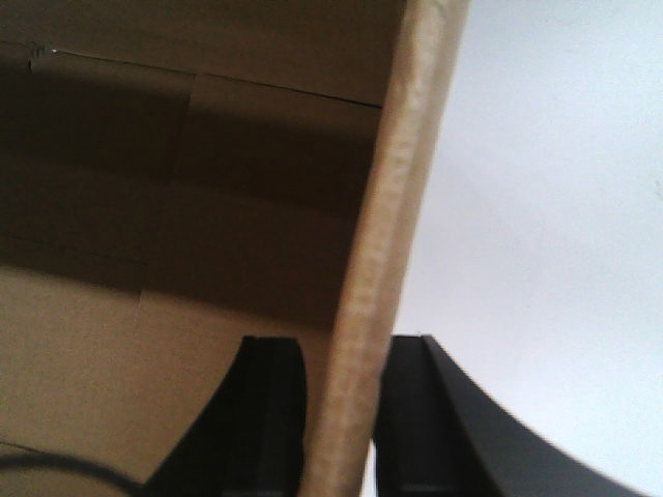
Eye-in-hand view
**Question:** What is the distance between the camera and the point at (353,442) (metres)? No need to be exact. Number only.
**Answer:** 0.08

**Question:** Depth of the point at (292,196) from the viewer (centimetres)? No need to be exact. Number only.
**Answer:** 33

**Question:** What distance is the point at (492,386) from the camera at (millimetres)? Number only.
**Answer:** 319

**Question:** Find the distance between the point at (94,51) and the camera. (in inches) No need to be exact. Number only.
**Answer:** 14

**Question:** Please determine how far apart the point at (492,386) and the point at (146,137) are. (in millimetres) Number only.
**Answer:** 284

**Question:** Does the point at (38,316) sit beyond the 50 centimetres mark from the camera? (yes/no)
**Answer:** no

